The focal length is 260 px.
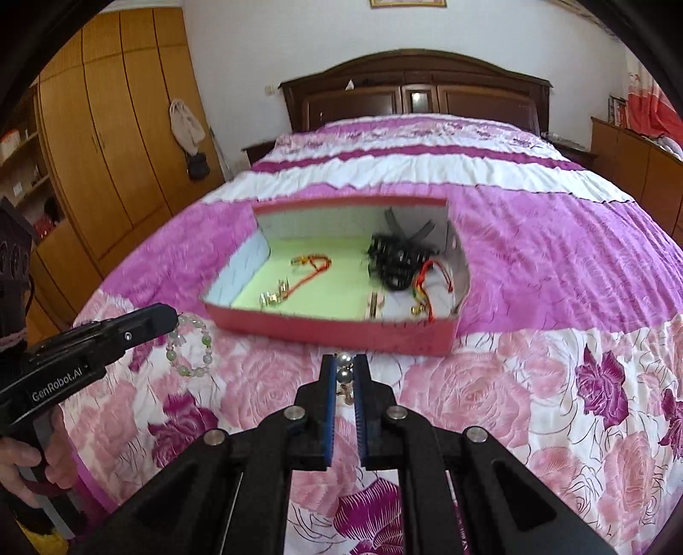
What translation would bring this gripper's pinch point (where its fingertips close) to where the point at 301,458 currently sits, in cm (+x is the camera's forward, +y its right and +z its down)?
(-6.7, -1.3, 0.9)

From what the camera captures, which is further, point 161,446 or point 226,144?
point 226,144

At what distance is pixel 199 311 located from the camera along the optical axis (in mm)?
325

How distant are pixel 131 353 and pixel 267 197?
497 mm

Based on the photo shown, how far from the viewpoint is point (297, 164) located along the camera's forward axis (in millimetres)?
899

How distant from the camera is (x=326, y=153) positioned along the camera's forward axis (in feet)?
3.171

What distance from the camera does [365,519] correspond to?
12.8 cm

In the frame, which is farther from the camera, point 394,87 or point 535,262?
point 394,87

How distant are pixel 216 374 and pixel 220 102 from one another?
8.296 ft

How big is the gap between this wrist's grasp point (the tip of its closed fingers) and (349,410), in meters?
0.092

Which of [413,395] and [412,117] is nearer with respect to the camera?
[413,395]

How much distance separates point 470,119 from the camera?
1160mm

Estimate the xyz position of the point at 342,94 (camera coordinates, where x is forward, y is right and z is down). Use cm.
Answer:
(146.6, 0.6, -145.2)

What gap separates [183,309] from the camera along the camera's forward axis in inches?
13.18

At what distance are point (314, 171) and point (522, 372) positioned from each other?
72.2 cm

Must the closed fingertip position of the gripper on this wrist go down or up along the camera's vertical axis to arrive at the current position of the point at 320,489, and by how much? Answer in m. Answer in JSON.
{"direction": "down", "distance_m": 0.103}

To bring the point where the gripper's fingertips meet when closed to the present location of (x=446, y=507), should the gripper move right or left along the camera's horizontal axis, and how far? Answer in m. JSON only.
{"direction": "right", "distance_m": 0.021}

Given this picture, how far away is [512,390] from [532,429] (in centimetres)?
3.9

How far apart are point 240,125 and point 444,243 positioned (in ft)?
7.749

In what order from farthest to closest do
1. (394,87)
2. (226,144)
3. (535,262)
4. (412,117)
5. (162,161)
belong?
(226,144) > (162,161) > (394,87) > (412,117) > (535,262)

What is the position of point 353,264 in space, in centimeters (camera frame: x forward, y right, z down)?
(33.8, 1.5, -4.2)

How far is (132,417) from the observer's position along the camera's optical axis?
0.643 ft

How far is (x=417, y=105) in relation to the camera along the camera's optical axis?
1.379 meters

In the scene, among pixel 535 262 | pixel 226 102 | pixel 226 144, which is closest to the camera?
pixel 535 262

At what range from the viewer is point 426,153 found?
72.4 centimetres

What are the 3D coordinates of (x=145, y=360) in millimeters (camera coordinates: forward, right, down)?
(260, -253, 83)

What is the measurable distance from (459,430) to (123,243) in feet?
6.896
